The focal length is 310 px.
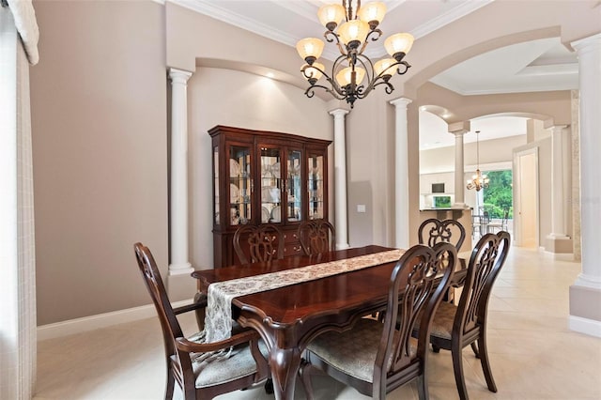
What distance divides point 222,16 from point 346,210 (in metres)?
3.05

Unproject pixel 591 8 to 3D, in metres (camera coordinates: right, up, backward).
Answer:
(2.49, 1.64, -2.64)

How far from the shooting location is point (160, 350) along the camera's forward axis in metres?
2.47

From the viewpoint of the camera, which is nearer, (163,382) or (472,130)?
(163,382)

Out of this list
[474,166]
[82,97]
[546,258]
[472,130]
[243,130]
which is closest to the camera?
[82,97]

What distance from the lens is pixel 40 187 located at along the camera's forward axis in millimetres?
2686

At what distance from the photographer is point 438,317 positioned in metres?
1.97

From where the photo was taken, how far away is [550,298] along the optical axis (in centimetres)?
366

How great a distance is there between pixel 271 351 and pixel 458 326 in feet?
3.64

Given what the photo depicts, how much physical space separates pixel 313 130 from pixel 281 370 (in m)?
3.84

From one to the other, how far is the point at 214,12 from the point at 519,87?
5693 millimetres

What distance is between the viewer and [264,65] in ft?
12.7

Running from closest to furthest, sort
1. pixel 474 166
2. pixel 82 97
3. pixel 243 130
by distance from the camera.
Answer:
pixel 82 97
pixel 243 130
pixel 474 166

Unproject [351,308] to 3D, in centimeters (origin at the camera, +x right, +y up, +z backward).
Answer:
(24, -51, -146)

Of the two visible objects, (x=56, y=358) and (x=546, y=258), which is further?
(x=546, y=258)

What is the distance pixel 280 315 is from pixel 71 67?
304 centimetres

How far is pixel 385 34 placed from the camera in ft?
13.0

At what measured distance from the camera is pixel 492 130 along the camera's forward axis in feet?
30.5

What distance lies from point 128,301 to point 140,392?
1.40 m

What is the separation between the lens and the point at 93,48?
116 inches

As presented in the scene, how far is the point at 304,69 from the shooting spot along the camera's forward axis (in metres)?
2.51

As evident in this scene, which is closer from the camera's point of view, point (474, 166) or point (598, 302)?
point (598, 302)

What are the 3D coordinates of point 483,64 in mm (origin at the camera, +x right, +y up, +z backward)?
(2906, 2159, -4902)
